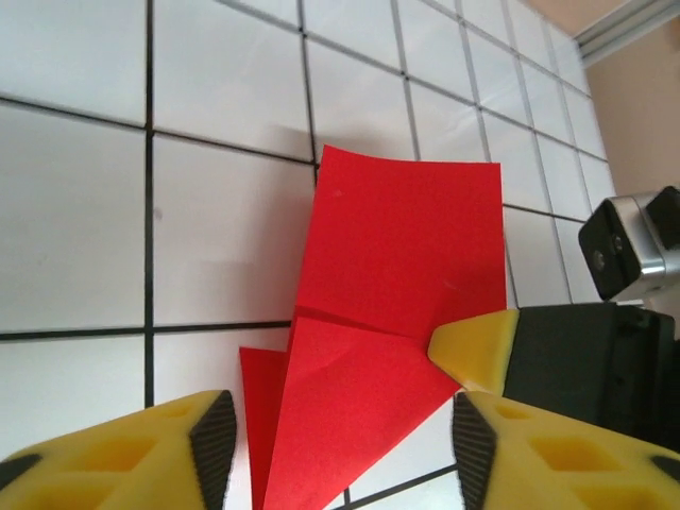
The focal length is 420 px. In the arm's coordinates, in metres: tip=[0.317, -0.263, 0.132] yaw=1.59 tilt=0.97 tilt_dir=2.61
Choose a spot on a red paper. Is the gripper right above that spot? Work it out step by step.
Red paper: at (409, 243)
Spot straight below the gripper: (176, 403)
Error right in the image ~ 0.083 m
Error up in the image ~ 0.074 m
Image right, in the arm's axes = (cos(yaw), sin(yaw)) = (cos(1.59), sin(1.59)) = (-0.019, 1.000)
Image up, in the arm's axes = (-sin(yaw), cos(yaw)) = (-1.000, -0.019)
Move = error right * image right + error up * image up = 0.083 * (-0.019, 1.000) + 0.074 * (-1.000, -0.019) = (-0.076, 0.082) m
Target = tip + move = (0.317, -0.263) + (-0.076, 0.082) = (0.241, -0.181) m
Length of the move = sqrt((-0.076)**2 + 0.082**2) = 0.112 m
Lined up (within 0.02 m)? 0.112 >= 0.02, so no
